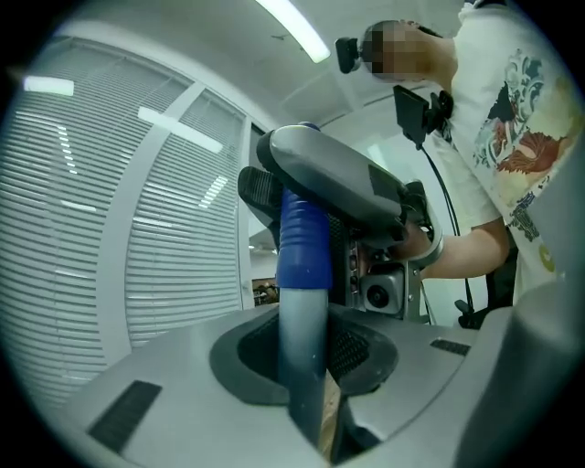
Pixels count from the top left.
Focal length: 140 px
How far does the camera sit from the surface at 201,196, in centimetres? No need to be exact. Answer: 52 cm
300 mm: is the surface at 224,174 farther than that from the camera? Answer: yes
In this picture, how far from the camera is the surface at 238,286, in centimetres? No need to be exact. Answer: 54 cm
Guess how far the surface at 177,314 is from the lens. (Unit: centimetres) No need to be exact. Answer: 32 cm
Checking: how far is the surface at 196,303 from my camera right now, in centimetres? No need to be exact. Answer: 39 cm
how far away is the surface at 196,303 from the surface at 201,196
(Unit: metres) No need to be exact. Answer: 0.43 m
